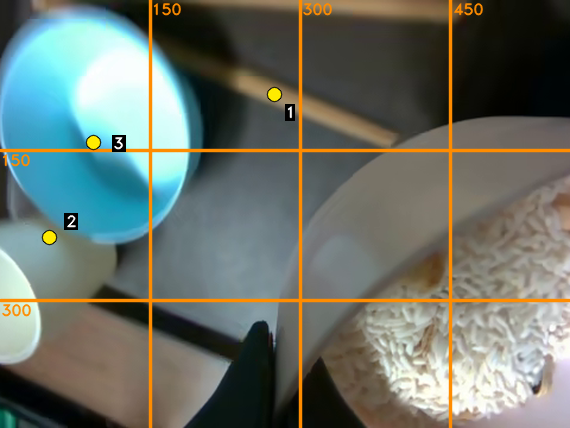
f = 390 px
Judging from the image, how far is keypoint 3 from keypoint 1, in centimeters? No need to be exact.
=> Roughly 13 cm.
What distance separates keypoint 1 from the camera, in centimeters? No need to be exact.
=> Keypoint 1 sits about 22 cm away.
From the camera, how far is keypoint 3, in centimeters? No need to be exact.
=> Close to 25 cm.
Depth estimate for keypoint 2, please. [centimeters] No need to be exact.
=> About 22 cm.
